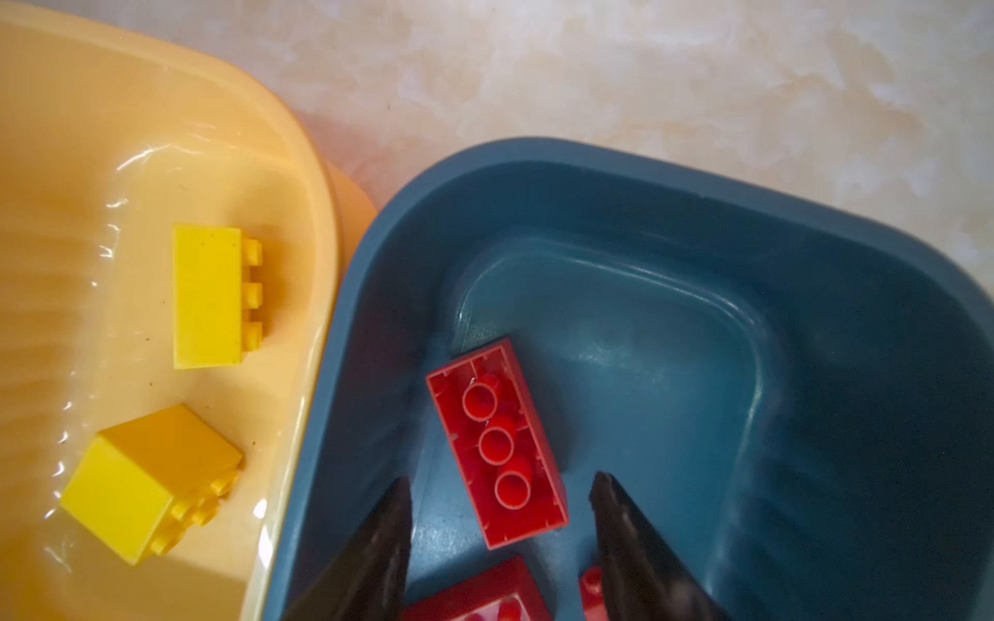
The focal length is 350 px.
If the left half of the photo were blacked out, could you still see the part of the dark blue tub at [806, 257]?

Yes

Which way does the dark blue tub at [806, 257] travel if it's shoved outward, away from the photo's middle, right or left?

Right

